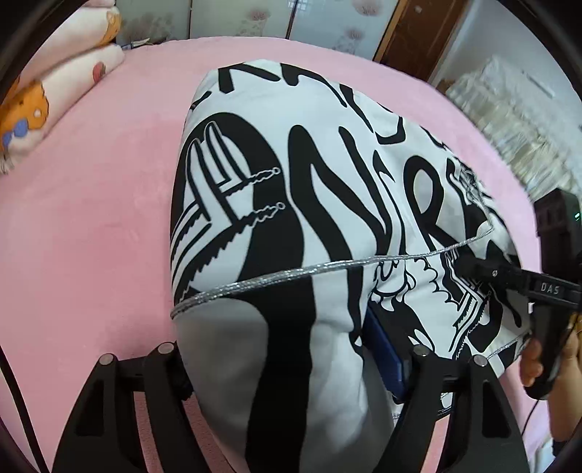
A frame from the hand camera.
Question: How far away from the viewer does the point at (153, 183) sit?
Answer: Along the camera's viewing axis, the point at (153, 183) is 7.6 in out.

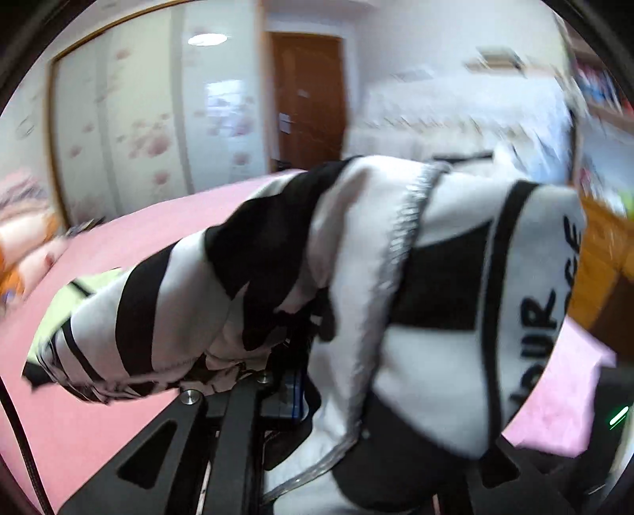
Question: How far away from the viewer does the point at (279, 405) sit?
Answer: Along the camera's viewing axis, the point at (279, 405) is 2.7 in out.

